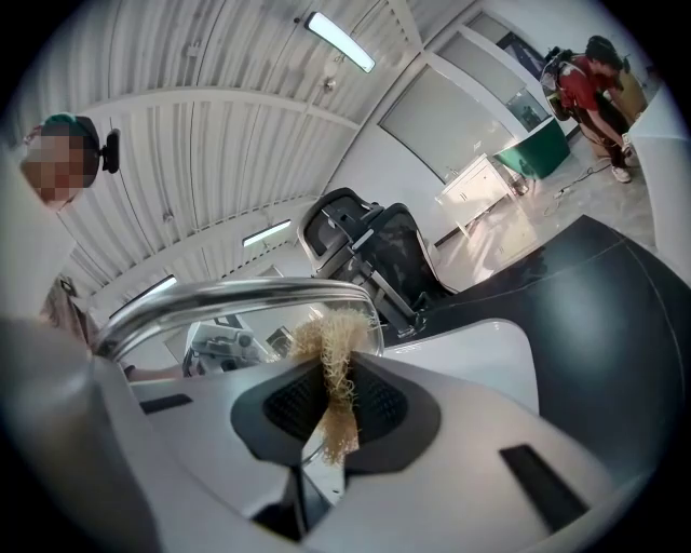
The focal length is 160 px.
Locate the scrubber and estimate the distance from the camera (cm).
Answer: (328, 378), 9.4 cm
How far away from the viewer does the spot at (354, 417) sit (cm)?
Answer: 9.4 cm
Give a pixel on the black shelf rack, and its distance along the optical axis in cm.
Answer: not in view
